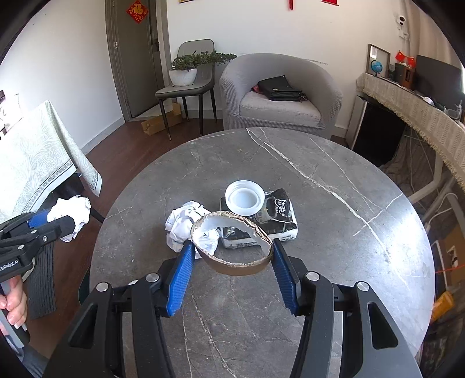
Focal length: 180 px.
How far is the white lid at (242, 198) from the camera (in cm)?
18.9
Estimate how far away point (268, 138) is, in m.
0.32
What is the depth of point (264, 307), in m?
0.13
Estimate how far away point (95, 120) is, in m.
1.47
